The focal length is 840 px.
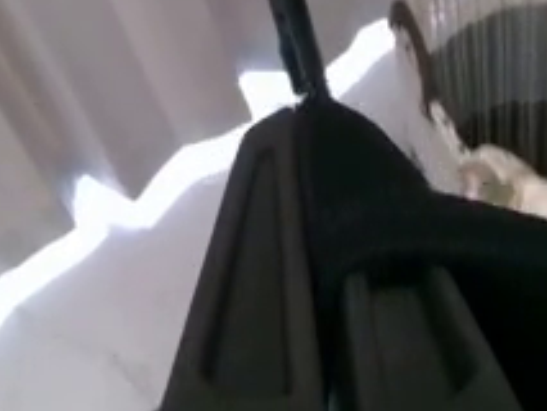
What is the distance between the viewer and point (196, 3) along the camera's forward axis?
4.239 ft

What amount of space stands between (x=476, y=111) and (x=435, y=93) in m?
0.415

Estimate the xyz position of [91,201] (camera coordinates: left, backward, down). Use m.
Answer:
(0.307, -1.395, -0.007)

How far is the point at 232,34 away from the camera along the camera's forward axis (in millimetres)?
1382

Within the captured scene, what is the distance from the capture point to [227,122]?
145.5 centimetres

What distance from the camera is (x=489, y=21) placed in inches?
44.20

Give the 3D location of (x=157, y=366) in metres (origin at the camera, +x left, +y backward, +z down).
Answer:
(0.172, -1.246, 0.237)

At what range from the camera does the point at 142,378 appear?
123.8 centimetres

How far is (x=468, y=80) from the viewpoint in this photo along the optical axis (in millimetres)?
1158

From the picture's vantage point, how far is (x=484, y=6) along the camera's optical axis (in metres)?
1.103

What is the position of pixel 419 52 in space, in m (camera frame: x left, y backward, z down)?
(-0.140, -0.801, -0.147)

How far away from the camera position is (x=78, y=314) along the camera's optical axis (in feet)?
4.371

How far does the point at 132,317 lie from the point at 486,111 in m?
0.619

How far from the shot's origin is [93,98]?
1272 millimetres

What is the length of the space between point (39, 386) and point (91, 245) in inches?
10.07
